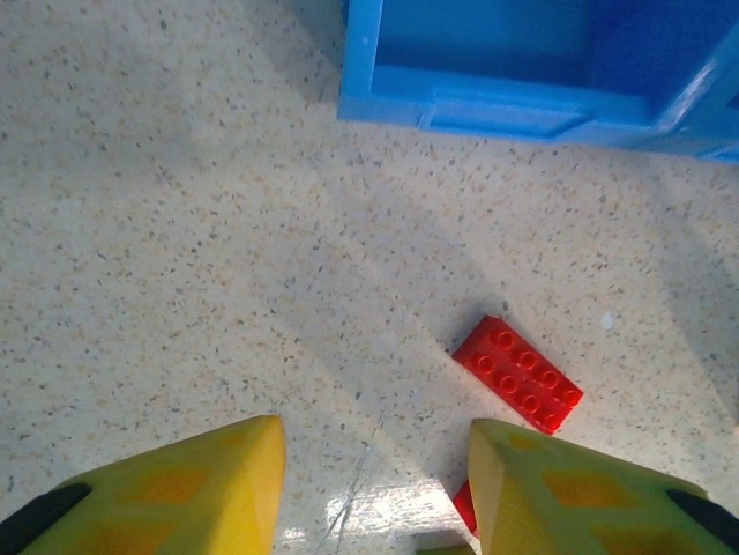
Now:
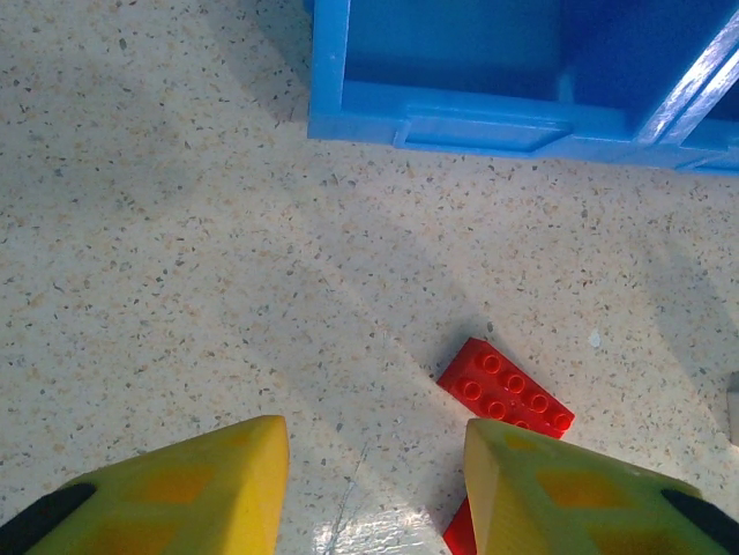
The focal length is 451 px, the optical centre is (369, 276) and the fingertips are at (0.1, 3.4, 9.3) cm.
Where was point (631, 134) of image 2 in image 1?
[651, 121]
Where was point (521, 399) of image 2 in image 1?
[532, 375]
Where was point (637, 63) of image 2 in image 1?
[661, 50]
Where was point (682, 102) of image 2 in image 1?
[703, 90]
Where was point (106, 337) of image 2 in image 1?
[145, 302]
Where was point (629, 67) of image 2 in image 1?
[653, 55]
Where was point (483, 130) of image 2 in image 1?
[506, 114]
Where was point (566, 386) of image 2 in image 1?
[577, 365]
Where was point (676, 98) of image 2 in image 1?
[697, 87]
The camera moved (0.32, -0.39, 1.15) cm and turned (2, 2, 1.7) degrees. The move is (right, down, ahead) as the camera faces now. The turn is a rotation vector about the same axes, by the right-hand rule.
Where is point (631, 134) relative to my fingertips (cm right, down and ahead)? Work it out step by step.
Same point in image 1: (651, 121)
Lens distortion: small
Corrected for the turn = (651, 121) rotated by (-2, -2, -1.7) degrees = (622, 134)
Disparity in x = 622 - 631 = -9 px, too small to triangulate
Depth ≈ 19.5 cm
Right of the camera ≈ 11.5 cm
Down from the camera ≈ -6.2 cm
From the fingertips = (right, down, depth) - fingertips = (11.5, -6.2, 19.5) - (0.1, 3.4, 9.3) = (11.4, -9.6, 10.2) cm
If I closed now, would that point be between the fingertips? no
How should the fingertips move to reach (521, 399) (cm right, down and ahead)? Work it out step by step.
Same point in image 1: (532, 375)
Lens distortion: small
Corrected for the turn = (532, 375) rotated by (-2, -2, -1.7) degrees = (519, 386)
Disparity in y = 386 - 399 = -13 px
Pixels from centre = 386 - 276 = 110 px
Depth = (focal length * move down - pixels from centre * move ahead) / disparity = (451 * (-0.39) - 110 * 1.15) / (-13) = (-175.89 - 126.5) / (-13) = -302.39 / (-13) = 23.3 cm
Right of the camera = (x - centre x) * depth / focal length = (521 - 369) * 23.3 / 451 = 7.9 cm
Down from the camera = (y - centre y) * depth / focal length = (399 - 276) * 23.3 / 451 = 6.4 cm
From the fingertips = (right, down, depth) - fingertips = (7.9, 6.4, 23.3) - (0.1, 3.4, 9.3) = (7.8, 3.0, 14.0) cm
If I closed now, would that point be between the fingertips? no
